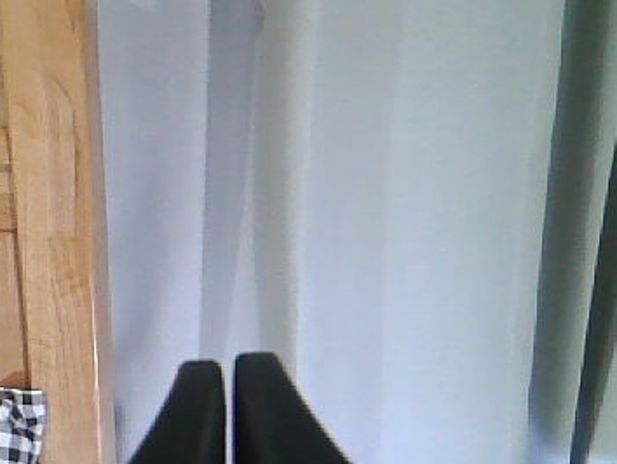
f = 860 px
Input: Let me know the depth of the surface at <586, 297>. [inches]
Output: roughly 36.0 inches
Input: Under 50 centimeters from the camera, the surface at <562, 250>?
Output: no
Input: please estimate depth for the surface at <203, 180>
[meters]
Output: roughly 0.802 meters
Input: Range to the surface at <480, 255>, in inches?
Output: roughly 31.7 inches
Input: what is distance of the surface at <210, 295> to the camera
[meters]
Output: roughly 0.830 meters
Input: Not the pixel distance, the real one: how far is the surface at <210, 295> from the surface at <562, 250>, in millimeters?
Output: roughly 360 millimeters
